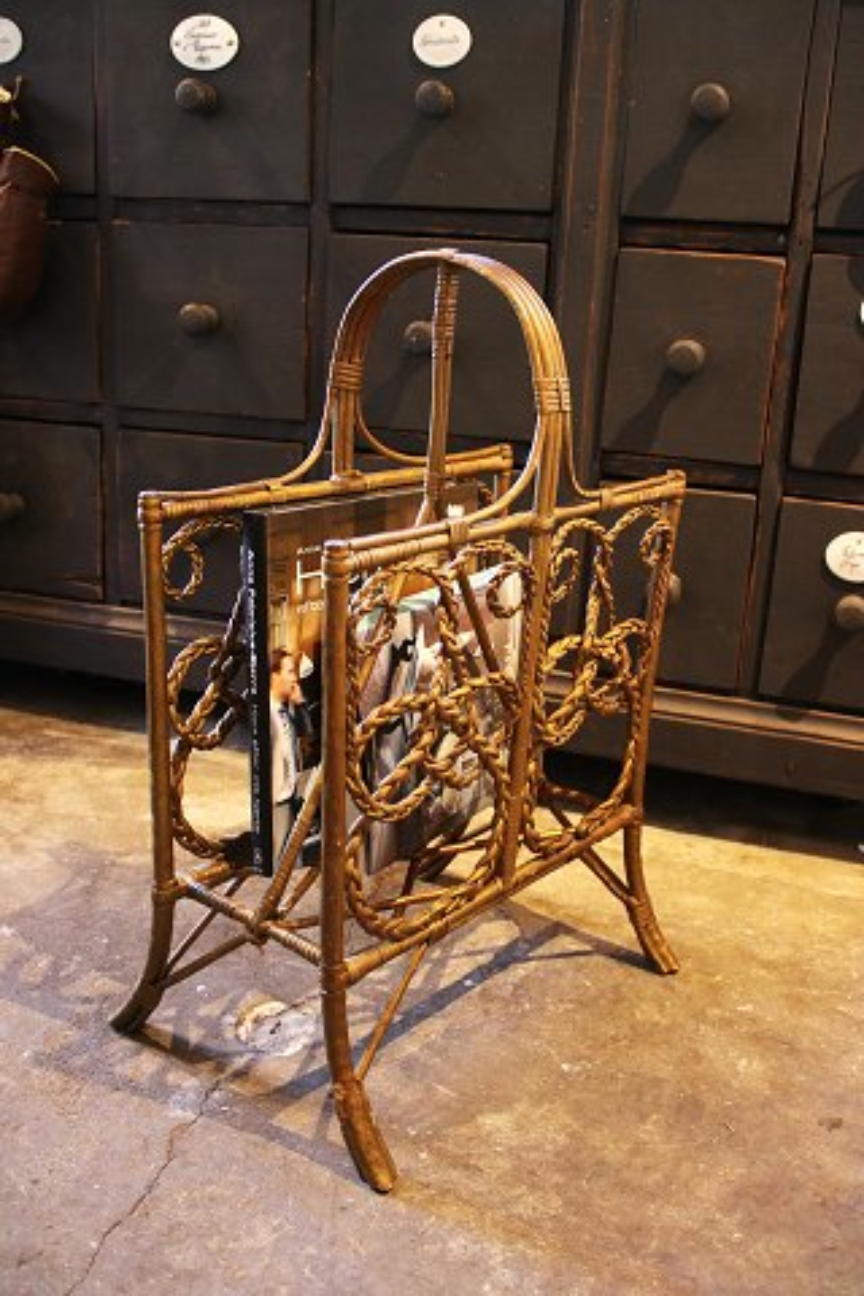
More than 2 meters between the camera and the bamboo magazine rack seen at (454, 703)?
No
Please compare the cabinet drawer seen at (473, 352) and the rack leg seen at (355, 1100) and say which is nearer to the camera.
The rack leg is nearer.
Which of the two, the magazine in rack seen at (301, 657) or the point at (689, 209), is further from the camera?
The point at (689, 209), I'd say.
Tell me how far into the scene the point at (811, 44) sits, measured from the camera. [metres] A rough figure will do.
It's 1.6 meters away.
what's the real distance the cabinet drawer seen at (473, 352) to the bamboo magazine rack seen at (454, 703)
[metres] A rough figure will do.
About 0.6 meters.
